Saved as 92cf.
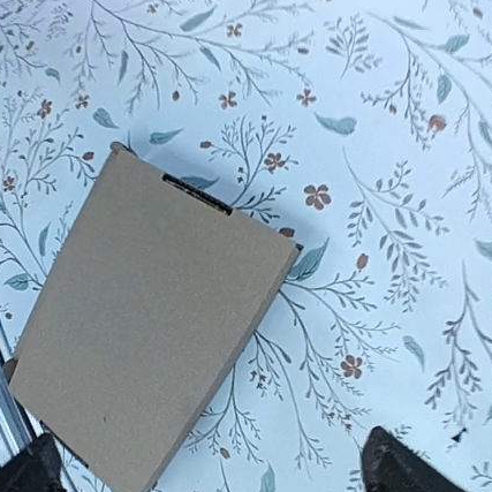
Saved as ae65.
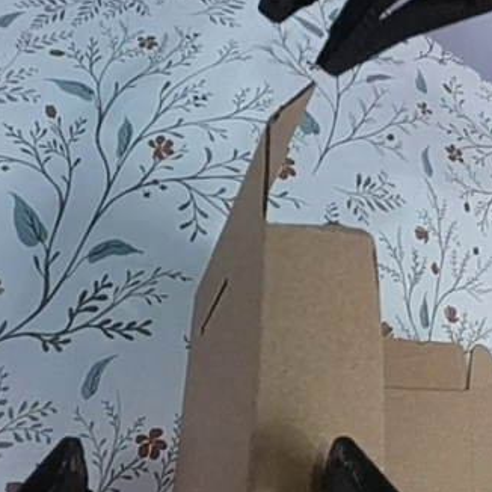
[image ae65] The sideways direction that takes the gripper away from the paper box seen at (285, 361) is left.
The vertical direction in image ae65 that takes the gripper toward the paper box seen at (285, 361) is up.
